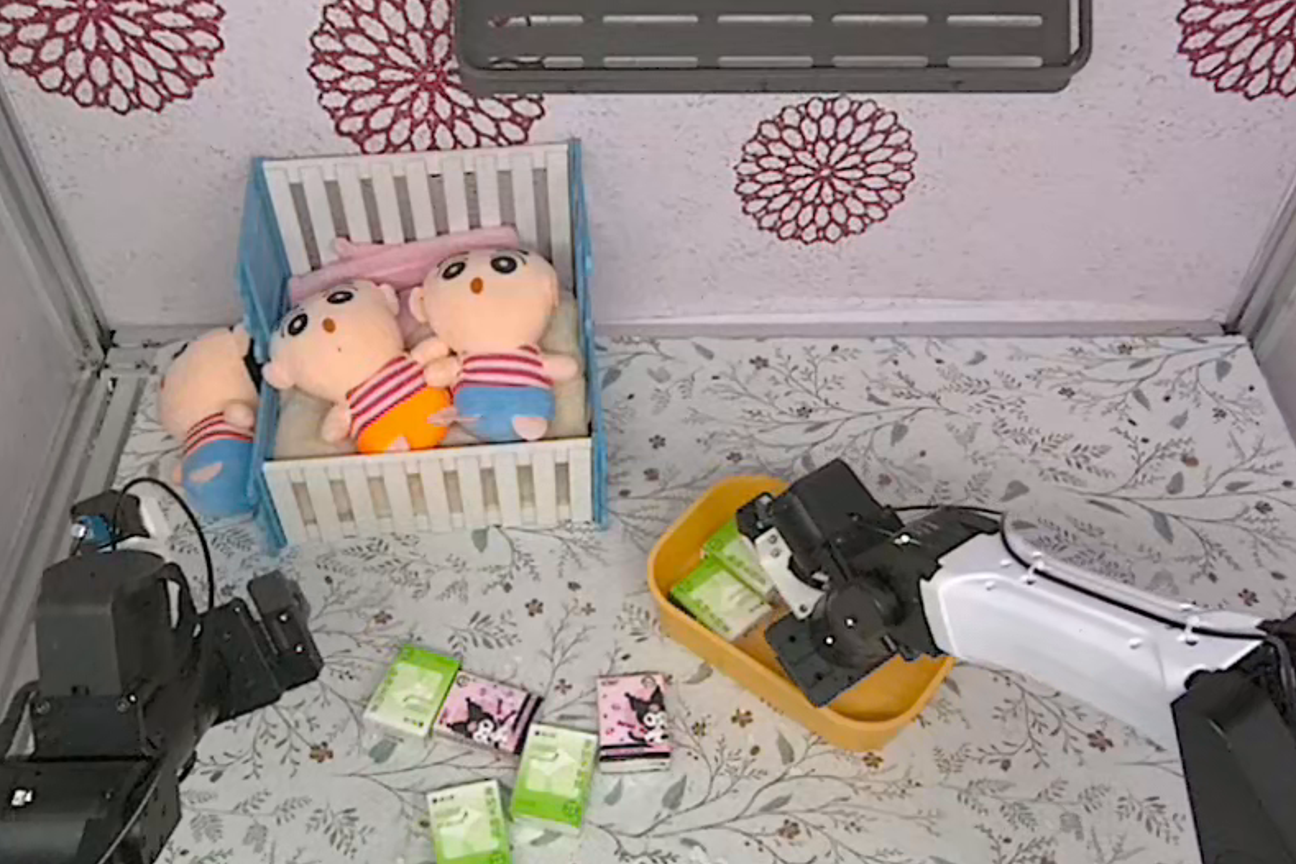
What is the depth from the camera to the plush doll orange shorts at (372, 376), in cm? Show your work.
Edge pixels: (302, 306), (443, 447)
Real span: about 17.0 cm
Span in the image = sqrt((443 - 302)^2 + (447 - 306)^2) = 199 px
Focal length: about 1220 px
Depth = focal length * real span / span in the image = 1220 * 17.0 / 199 = 104.2 cm
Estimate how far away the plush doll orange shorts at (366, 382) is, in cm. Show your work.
Edge pixels: (321, 427), (412, 336)
Real span: about 11.0 cm
Span in the image = sqrt((412 - 321)^2 + (427 - 336)^2) = 129 px
Depth = focal length * real span / span in the image = 1220 * 11.0 / 129 = 104.0 cm
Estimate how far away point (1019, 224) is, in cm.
120.0
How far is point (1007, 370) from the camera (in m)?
1.218
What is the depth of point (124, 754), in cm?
57.6
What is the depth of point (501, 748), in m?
0.933
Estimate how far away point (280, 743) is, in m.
0.962
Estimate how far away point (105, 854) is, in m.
0.513
